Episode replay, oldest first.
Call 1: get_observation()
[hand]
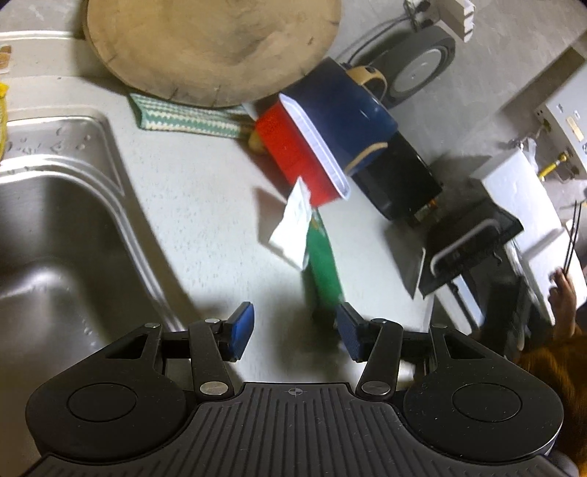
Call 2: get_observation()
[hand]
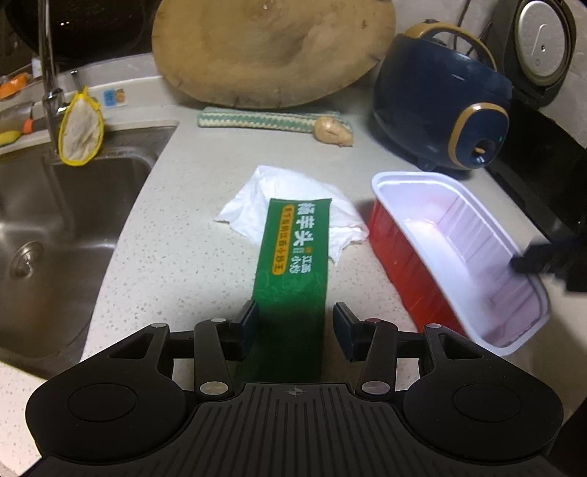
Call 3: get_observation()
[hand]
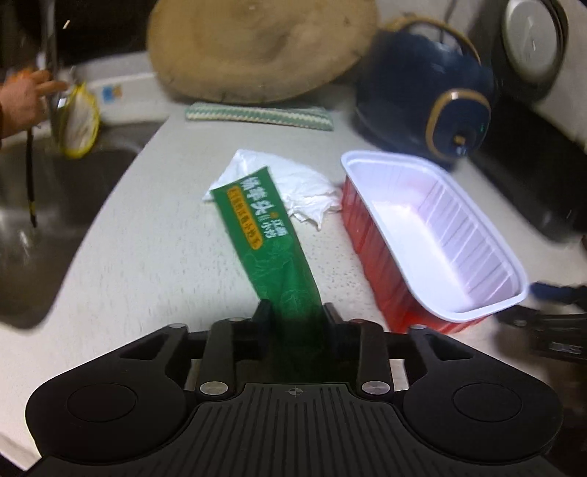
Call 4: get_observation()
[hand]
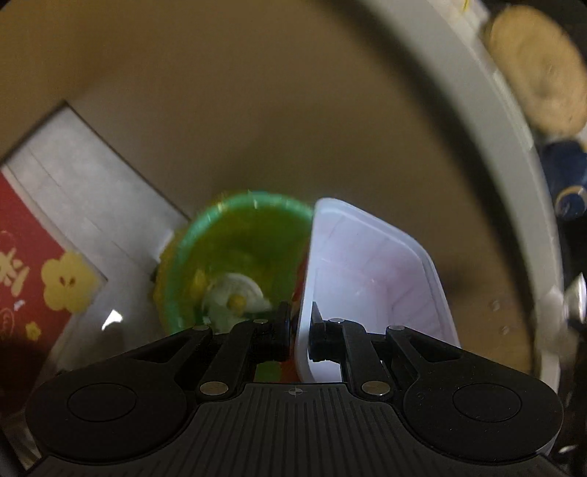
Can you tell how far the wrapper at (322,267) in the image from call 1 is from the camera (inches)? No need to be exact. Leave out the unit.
12
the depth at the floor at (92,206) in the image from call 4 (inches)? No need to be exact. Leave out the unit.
25
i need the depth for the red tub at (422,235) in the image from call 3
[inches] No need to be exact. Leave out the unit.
10
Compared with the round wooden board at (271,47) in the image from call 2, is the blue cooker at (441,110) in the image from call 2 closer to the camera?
Yes
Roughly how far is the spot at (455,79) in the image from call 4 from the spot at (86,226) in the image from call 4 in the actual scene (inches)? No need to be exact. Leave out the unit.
34
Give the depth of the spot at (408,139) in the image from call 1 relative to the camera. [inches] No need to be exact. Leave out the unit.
34
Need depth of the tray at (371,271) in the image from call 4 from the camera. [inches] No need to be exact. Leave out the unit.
10
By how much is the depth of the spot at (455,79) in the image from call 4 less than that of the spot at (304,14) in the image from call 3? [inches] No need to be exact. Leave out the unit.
5
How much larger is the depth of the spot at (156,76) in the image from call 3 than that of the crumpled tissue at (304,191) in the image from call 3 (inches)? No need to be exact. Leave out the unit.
6
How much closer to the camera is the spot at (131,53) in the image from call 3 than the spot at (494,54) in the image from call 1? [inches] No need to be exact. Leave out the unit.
9
